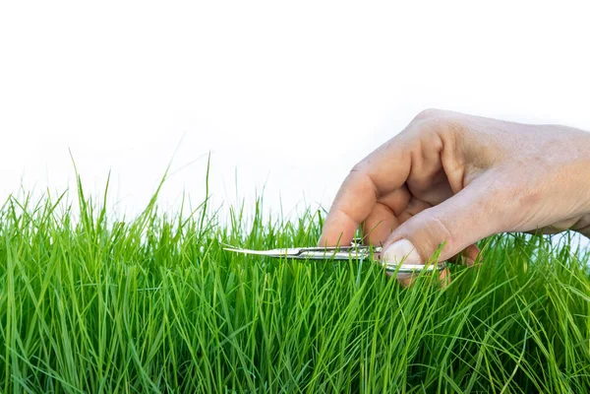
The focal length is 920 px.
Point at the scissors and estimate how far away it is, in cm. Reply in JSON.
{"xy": [342, 254], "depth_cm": 38.4}
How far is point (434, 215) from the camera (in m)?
0.388
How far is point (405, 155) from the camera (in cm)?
45.5
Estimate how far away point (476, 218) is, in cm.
39.1
